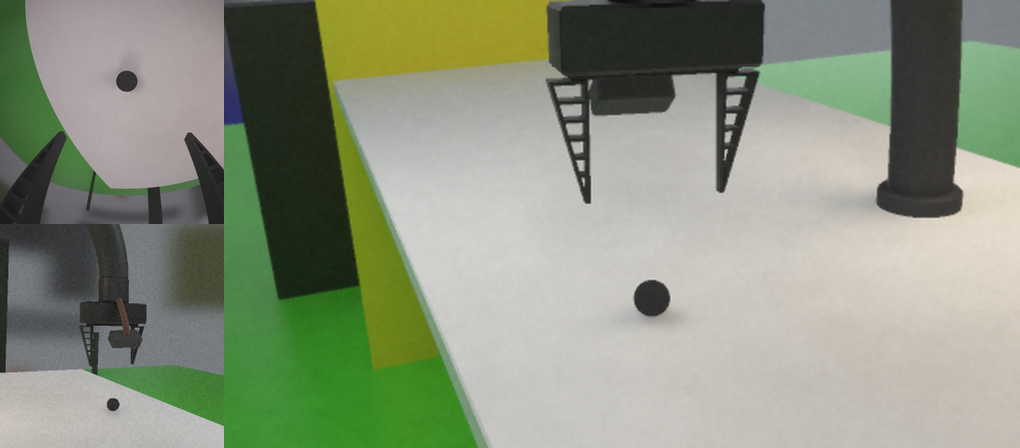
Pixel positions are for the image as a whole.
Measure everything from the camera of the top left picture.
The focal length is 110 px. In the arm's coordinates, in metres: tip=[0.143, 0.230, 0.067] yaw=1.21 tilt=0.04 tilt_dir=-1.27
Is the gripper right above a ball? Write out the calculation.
Ball: at (126, 81)
Where the gripper would land: (127, 91)
Offset right in the image ~ -0.001 m
Offset up in the image ~ 0.017 m
Image right, in the arm's axes = (cos(yaw), sin(yaw)) = (cos(1.21), sin(1.21)) = (0.353, 0.936)
Image up, in the arm's axes = (-sin(yaw), cos(yaw)) = (-0.936, 0.353)
Move = offset right * image right + offset up * image up = -0.001 * (0.353, 0.936) + 0.017 * (-0.936, 0.353) = (-0.016, 0.005) m
Target = tip + move = (0.143, 0.230) + (-0.016, 0.005) = (0.127, 0.235) m
Length of the move = sqrt((-0.016)**2 + 0.005**2) = 0.017 m
Lined up (within 0.02 m)? 0.017 < 0.02, so yes
